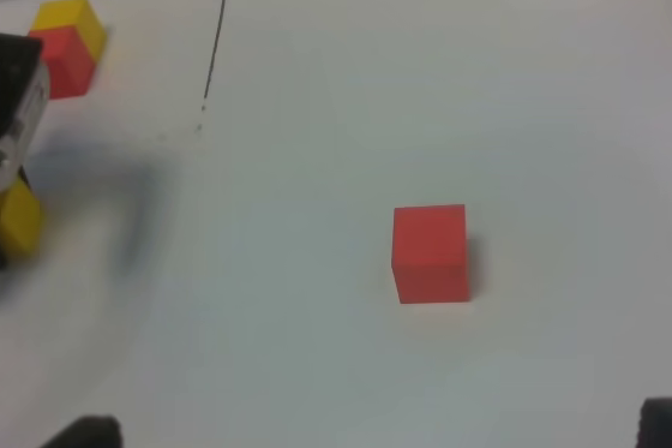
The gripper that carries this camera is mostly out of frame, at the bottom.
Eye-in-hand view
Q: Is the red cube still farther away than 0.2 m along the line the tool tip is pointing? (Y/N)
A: Y
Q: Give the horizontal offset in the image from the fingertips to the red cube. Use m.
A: 0.05 m right
